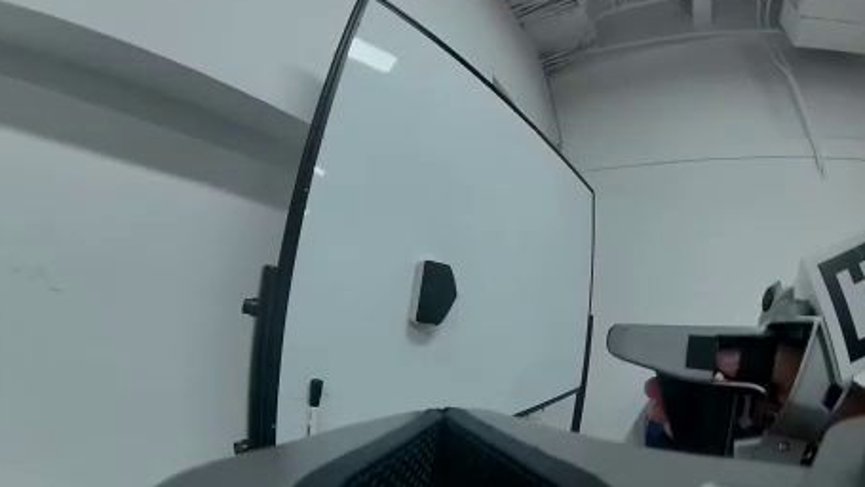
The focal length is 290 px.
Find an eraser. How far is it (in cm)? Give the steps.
Location: (434, 293)
Edges: (433, 261), (433, 326)
Apparent size = 326 - 261 = 65 px
True size ~ 11.6 cm
Distance from the camera = focal length * true size / apparent size = 290 * 11.6 / 65 = 51.8 cm
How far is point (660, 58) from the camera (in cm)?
164.6
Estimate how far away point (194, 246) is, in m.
0.483
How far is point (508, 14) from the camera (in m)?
1.526
